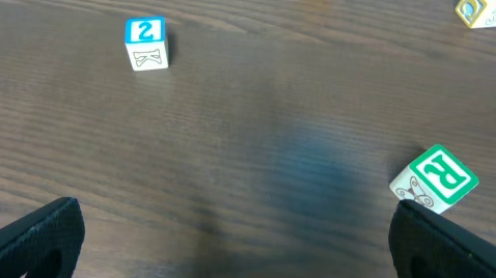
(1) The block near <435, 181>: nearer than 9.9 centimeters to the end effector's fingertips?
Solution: no
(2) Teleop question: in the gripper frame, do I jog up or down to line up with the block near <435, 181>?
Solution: down
